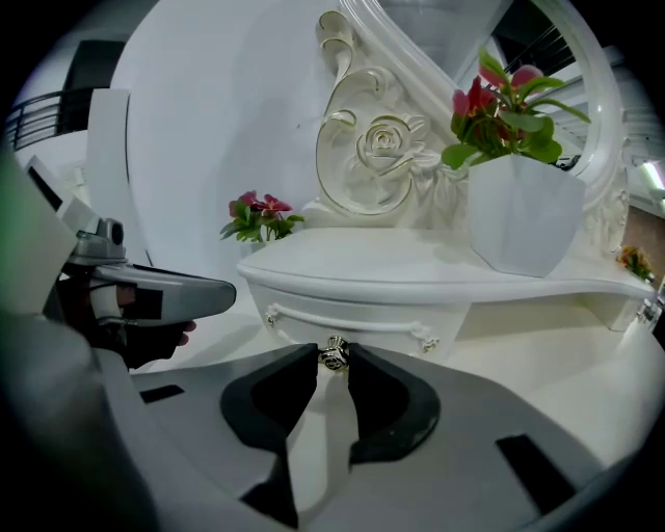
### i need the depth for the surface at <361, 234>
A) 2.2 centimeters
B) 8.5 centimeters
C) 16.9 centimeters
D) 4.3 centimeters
C

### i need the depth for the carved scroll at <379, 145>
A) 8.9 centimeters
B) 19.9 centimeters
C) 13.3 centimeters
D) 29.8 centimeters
C

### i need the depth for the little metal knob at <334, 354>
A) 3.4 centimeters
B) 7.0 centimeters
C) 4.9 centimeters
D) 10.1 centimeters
D

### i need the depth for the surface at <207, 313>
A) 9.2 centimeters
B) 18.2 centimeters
A

